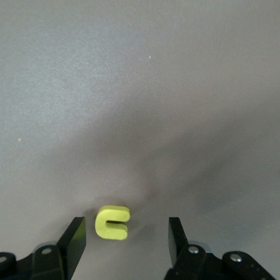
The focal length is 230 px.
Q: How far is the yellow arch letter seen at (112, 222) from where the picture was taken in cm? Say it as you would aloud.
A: seventeen centimetres
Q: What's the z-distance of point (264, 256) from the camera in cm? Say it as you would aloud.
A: nineteen centimetres
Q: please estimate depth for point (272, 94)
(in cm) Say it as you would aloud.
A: seventeen centimetres
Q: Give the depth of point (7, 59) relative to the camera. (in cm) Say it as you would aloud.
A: fifteen centimetres
